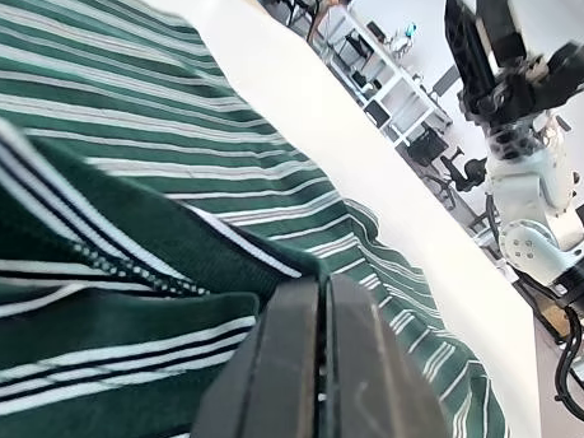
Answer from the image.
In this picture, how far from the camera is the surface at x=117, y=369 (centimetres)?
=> About 8.1 centimetres.
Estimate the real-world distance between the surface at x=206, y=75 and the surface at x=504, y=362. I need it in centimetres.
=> Around 38.7 centimetres.
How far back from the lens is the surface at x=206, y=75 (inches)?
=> Maybe 13.4 inches.
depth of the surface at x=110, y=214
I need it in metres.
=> That's 0.091 metres.
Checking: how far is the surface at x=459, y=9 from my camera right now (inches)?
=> About 11.9 inches from the camera.
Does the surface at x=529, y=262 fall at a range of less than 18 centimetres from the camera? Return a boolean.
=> false
